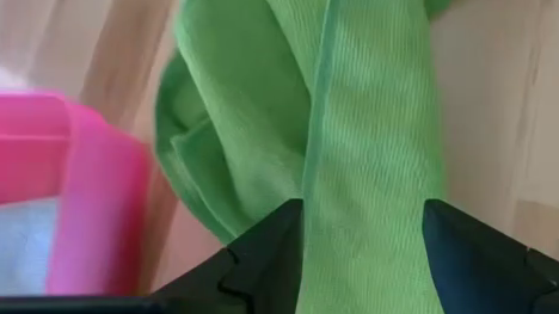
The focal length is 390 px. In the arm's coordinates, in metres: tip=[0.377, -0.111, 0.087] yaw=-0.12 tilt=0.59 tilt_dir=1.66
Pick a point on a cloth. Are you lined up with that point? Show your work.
Cloth: at (1, 235)
Going straight down, the gripper lands at: (381, 229)
Offset right in the image ~ -0.211 m
Offset up in the image ~ -0.003 m
Image right, in the arm's axes = (cos(yaw), sin(yaw)) = (cos(-0.12), sin(-0.12)) = (0.993, -0.120)
Image up, in the arm's axes = (-sin(yaw), cos(yaw)) = (0.120, 0.993)
Move = offset right * image right + offset up * image up = -0.211 * (0.993, -0.120) + (-0.003) * (0.120, 0.993) = (-0.210, 0.022) m
Target = tip + move = (0.377, -0.111) + (-0.210, 0.022) = (0.167, -0.089) m
Distance to move = sqrt((-0.210)**2 + 0.022**2) = 0.211 m
Lined up (within 0.02 m)? 0.211 >= 0.02, so no
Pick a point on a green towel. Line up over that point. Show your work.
Green towel: at (299, 102)
Going straight down, the gripper lands at: (381, 229)
Offset right in the image ~ -0.038 m
Offset up in the image ~ 0.062 m
Image right, in the arm's axes = (cos(yaw), sin(yaw)) = (cos(-0.12), sin(-0.12)) = (0.993, -0.120)
Image up, in the arm's axes = (-sin(yaw), cos(yaw)) = (0.120, 0.993)
Move = offset right * image right + offset up * image up = -0.038 * (0.993, -0.120) + 0.062 * (0.120, 0.993) = (-0.030, 0.066) m
Target = tip + move = (0.377, -0.111) + (-0.030, 0.066) = (0.347, -0.045) m
Distance to move = sqrt((-0.030)**2 + 0.066**2) = 0.072 m
Lined up already (within 0.02 m)? 0.072 >= 0.02, so no
